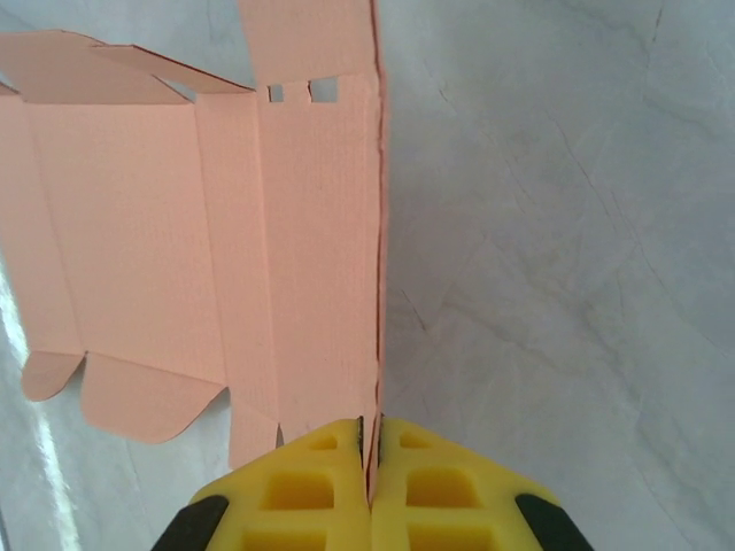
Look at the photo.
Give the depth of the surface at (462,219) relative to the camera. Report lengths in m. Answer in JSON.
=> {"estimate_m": 0.241}
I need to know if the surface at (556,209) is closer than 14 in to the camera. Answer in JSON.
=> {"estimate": true}
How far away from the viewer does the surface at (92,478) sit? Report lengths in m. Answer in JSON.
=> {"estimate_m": 0.264}
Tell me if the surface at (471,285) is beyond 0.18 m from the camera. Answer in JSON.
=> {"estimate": true}
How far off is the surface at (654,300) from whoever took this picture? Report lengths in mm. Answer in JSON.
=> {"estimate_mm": 225}
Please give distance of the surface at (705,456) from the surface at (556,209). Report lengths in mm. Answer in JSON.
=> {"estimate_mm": 141}
